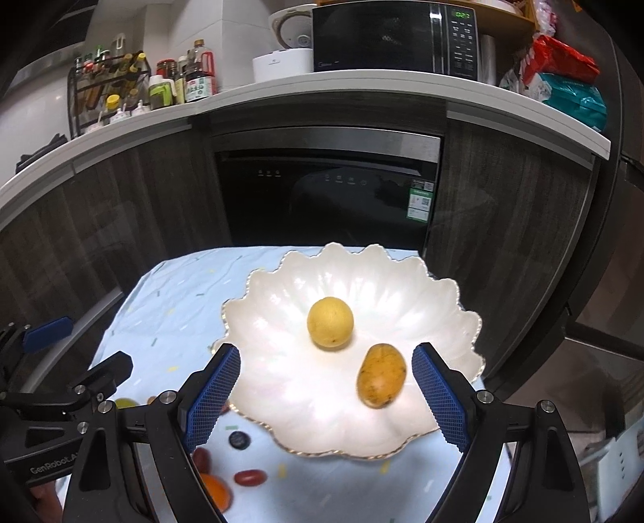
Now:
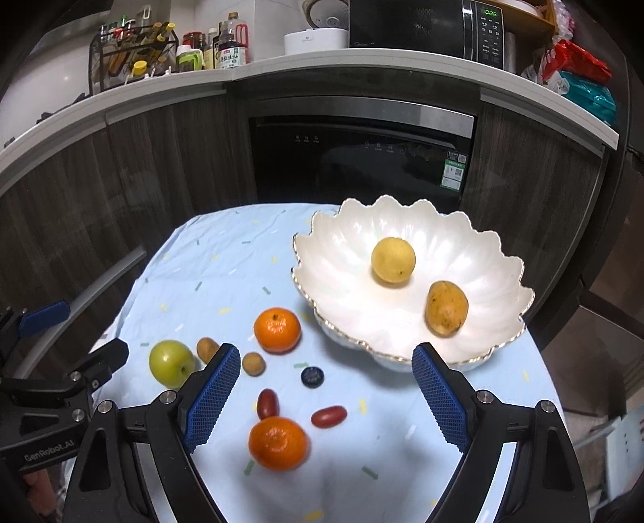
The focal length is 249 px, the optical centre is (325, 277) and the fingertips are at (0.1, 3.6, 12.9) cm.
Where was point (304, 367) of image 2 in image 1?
[233, 431]
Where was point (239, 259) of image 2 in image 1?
[191, 314]
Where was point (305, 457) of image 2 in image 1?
[230, 508]
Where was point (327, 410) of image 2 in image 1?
[248, 472]
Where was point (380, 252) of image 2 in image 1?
[313, 318]
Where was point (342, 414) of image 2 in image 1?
[262, 478]
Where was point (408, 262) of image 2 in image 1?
[341, 329]
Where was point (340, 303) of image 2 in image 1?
[270, 368]
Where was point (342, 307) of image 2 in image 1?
[271, 374]
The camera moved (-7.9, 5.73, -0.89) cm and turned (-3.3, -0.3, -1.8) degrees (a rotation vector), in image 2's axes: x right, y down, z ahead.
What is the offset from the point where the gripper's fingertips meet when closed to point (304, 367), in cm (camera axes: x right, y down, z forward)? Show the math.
Same point in image 1: (233, 431)
Lens distortion: too large to triangulate
Estimated depth: about 22.1 cm
Right of the camera: about -2.0 cm
Down from the camera: about 8.5 cm
Offset = (right, down, depth) - fingertips = (-2.0, 8.5, 22.1) - (0.1, 3.6, 12.9) = (-2.1, 4.9, 9.2) cm
Between the fingers? no
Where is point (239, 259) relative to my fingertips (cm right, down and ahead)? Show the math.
Same point in image 1: (191, 314)
Lens distortion: too large to triangulate
Estimated depth: about 35.4 cm
Right of the camera: about -12.8 cm
Down from the camera: about -2.7 cm
Offset = (right, down, depth) - fingertips = (-12.8, -2.7, 35.4) - (0.1, 3.6, 12.9) = (-12.9, -6.3, 22.5) cm
Between the fingers? no
